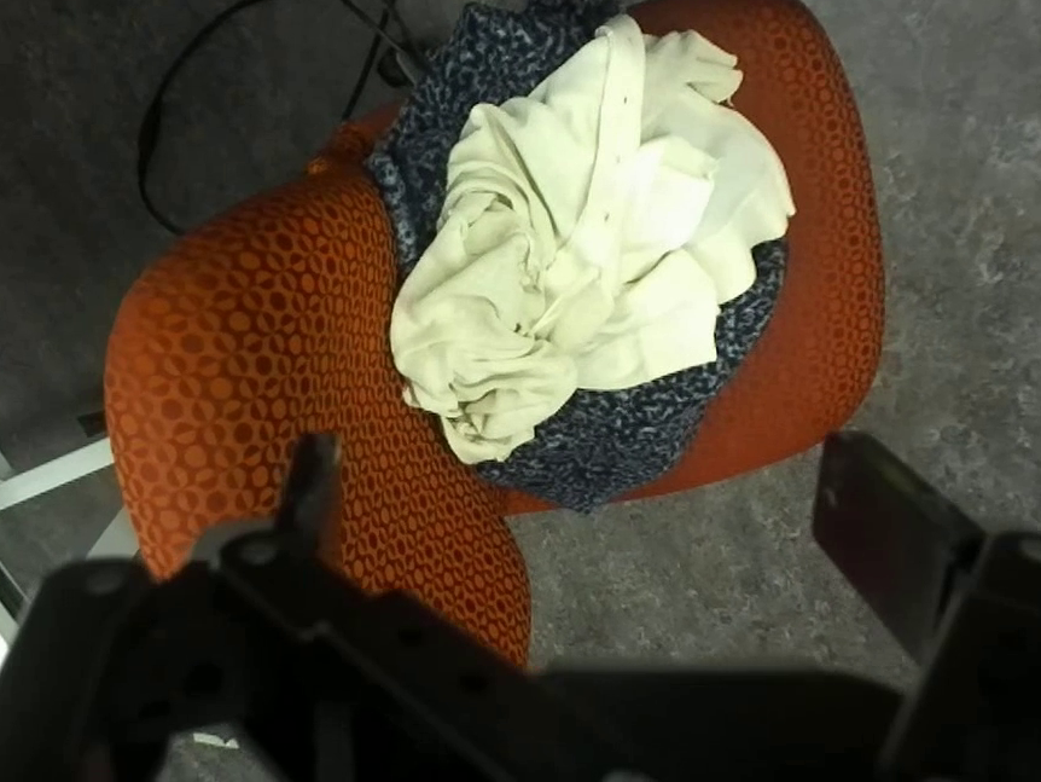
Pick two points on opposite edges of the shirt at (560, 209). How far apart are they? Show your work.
Real span ~ 27.7 cm
Edges: (508, 99), (643, 384)
Span in pixels = sqrt((643 - 508)**2 + (384 - 99)**2) = 315 px
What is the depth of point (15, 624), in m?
0.805
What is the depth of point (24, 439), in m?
1.687
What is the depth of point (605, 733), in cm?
7.6
